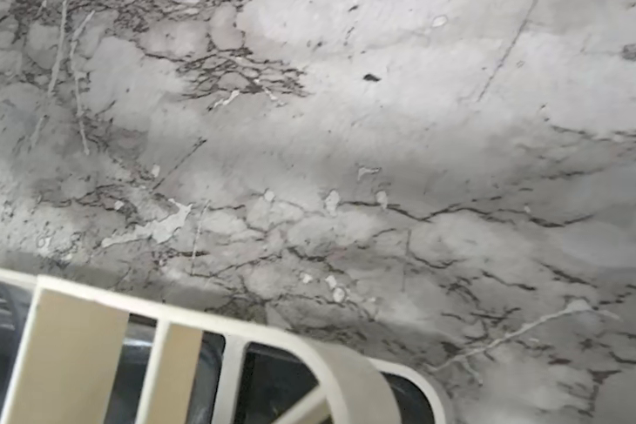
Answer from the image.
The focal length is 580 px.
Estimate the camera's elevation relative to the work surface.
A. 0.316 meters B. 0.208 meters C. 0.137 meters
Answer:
B.
